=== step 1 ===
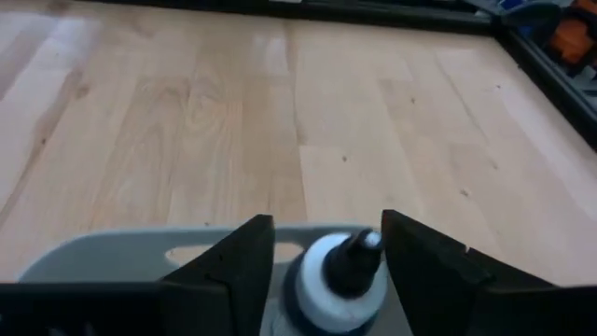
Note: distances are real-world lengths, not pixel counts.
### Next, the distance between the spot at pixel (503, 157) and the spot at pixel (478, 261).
260 millimetres.

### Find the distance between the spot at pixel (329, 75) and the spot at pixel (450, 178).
155 millimetres.

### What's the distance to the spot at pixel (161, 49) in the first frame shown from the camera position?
302 millimetres.

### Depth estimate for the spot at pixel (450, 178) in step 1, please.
252 millimetres.

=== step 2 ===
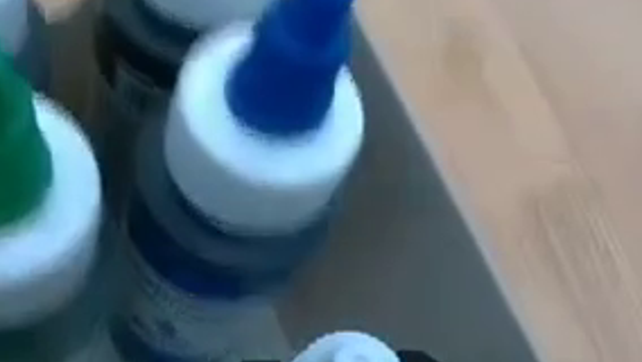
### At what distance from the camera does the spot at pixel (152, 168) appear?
113 millimetres.

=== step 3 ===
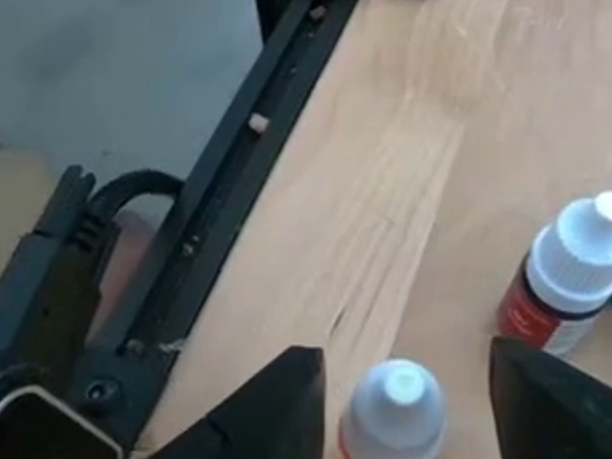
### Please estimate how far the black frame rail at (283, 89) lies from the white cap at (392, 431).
119 millimetres.

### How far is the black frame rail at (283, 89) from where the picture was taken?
189 millimetres.

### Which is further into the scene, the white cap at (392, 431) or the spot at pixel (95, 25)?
The spot at pixel (95, 25).

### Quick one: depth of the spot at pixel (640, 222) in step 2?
261 millimetres.

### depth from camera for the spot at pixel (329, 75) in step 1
315 millimetres.

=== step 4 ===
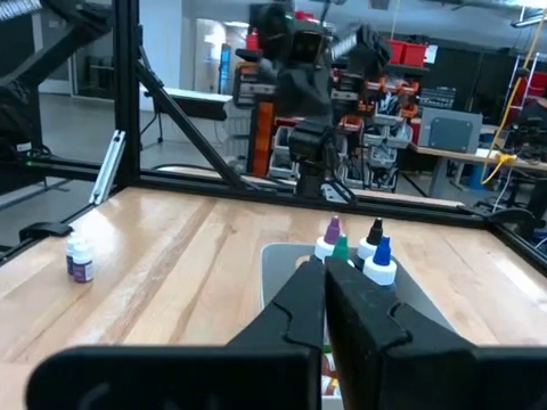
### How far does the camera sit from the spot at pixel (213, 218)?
632 millimetres.

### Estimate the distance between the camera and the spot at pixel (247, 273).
469 millimetres.

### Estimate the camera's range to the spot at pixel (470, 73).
3754 millimetres.

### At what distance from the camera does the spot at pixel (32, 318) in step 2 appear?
92 millimetres.

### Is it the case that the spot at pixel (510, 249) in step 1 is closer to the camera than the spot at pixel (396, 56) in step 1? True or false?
True.

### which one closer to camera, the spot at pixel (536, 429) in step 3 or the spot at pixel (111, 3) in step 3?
The spot at pixel (536, 429) in step 3.

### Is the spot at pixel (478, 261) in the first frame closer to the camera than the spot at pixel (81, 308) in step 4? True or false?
True.

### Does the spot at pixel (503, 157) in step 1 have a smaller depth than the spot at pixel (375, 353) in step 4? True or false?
False.

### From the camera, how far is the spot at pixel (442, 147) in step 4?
2193 millimetres.

